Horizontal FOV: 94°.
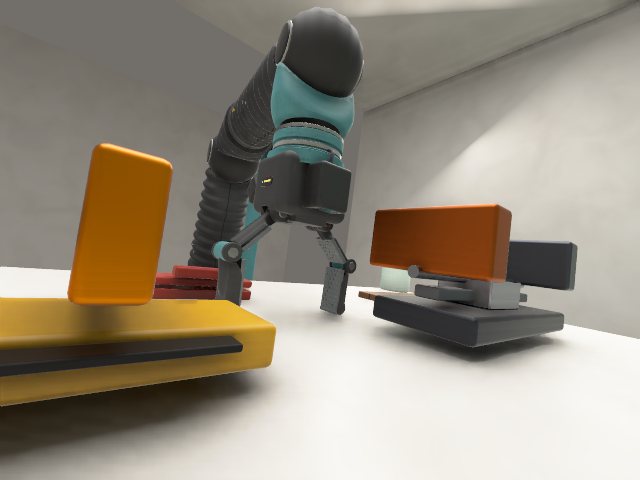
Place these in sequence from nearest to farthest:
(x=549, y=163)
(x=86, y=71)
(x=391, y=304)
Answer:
(x=391, y=304) < (x=549, y=163) < (x=86, y=71)

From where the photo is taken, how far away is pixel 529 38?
2192 millimetres

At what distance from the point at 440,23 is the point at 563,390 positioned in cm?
269.5

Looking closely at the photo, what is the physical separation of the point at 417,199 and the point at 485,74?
114.8 cm

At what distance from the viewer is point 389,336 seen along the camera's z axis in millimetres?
242

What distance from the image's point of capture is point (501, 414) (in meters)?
0.128

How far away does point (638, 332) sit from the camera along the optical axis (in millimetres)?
1625

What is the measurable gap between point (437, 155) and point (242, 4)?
6.538 ft

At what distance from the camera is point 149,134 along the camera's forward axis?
3.647m

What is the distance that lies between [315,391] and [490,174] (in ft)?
8.719

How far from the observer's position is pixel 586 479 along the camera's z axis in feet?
0.300

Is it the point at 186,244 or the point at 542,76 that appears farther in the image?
the point at 186,244

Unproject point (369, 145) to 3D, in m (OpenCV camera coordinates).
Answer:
(0.571, -1.091, 3.438)

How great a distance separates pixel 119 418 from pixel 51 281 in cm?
27.5

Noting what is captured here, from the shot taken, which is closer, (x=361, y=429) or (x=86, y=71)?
(x=361, y=429)

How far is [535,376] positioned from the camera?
0.187 metres

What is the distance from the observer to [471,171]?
2.466 meters

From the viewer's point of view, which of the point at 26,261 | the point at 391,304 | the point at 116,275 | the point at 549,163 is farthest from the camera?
the point at 26,261

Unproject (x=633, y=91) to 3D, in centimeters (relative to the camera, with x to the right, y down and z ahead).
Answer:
(186.4, -88.3, 177.1)

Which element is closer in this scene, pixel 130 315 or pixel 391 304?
pixel 130 315

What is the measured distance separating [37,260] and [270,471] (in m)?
4.169

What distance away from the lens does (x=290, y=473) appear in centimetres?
7.8

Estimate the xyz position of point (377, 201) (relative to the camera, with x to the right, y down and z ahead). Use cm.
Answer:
(62.3, -41.7, 322.5)
